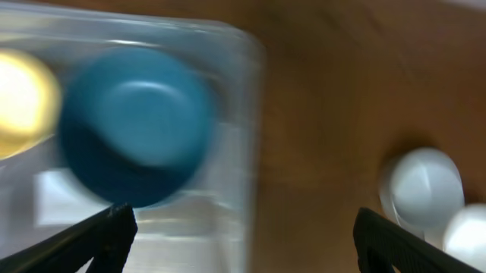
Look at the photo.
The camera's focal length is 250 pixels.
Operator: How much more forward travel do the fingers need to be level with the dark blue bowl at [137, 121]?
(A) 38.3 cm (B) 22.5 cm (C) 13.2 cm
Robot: B
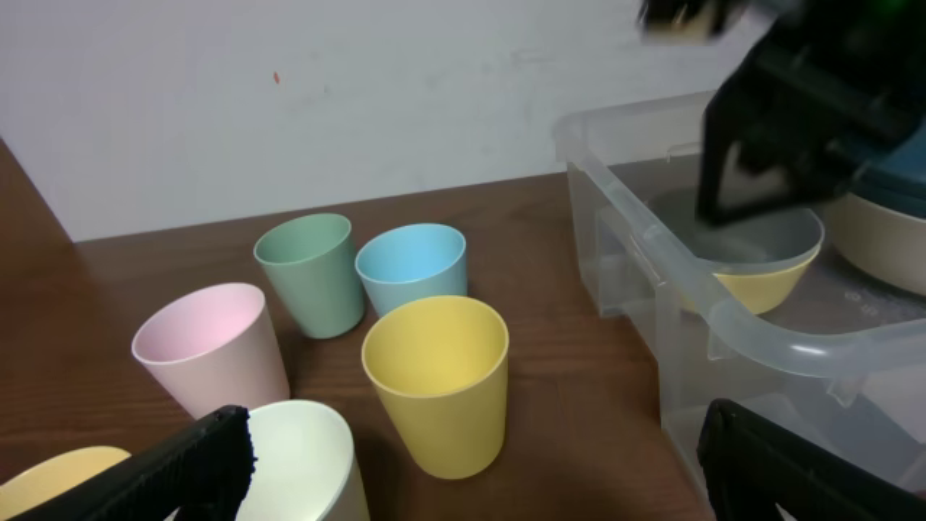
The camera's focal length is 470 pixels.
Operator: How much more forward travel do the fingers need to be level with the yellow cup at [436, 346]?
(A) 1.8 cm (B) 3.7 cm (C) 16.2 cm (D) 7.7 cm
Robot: C
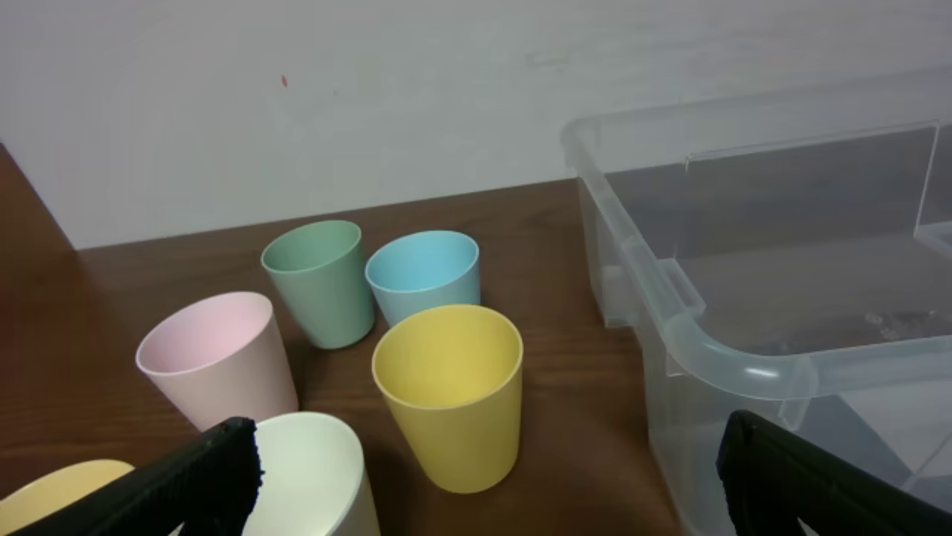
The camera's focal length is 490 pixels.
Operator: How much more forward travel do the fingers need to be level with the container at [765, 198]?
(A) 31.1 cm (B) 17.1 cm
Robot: A
